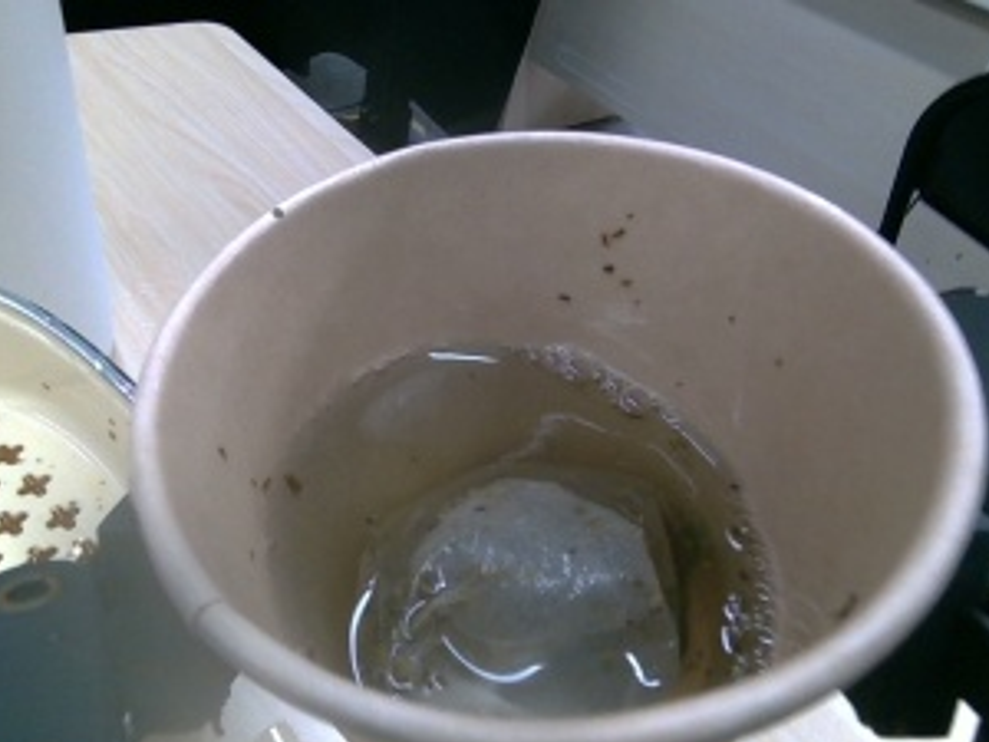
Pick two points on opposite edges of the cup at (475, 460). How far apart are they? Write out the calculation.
True span ≈ 7.8 cm
Edge pixels: (136, 460), (984, 460)
Span in the image = 984 - 136 = 848 px
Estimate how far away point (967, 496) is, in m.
0.062
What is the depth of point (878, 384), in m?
0.080
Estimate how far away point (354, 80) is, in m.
1.780
